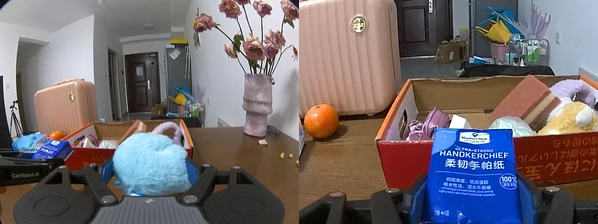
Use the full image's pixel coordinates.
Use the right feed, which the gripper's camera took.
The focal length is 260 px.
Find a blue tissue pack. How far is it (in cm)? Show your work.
Location: (474, 178)
Edge pixels: (427, 176), (516, 178)
Size in pixels = sqrt((516 - 427)**2 + (178 - 176)**2) = 89 px
True size ~ 4.9 cm
Depth = focal length * true size / size in pixels = 260 * 4.9 / 89 = 14.3 cm
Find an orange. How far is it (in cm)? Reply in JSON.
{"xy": [321, 121], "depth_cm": 37.3}
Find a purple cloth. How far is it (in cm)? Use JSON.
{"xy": [427, 122], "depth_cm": 32.3}
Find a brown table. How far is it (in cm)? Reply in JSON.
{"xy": [337, 161], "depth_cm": 33.3}
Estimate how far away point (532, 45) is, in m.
1.863
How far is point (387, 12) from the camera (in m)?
0.418
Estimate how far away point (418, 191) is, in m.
0.115
